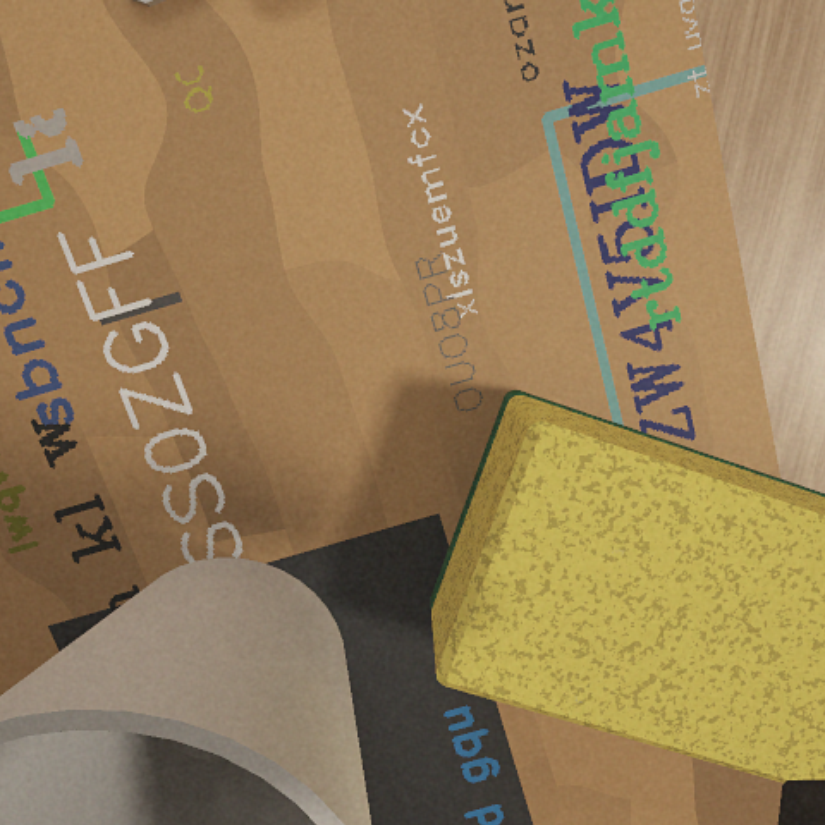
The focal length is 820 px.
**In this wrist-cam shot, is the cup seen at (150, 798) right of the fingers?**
nope

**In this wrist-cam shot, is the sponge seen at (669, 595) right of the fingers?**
yep

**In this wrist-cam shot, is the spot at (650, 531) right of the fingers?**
yep

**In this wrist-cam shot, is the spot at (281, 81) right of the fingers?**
nope

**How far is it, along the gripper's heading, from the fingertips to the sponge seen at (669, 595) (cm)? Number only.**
5.7

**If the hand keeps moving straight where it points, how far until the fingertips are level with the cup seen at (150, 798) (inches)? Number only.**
2.8

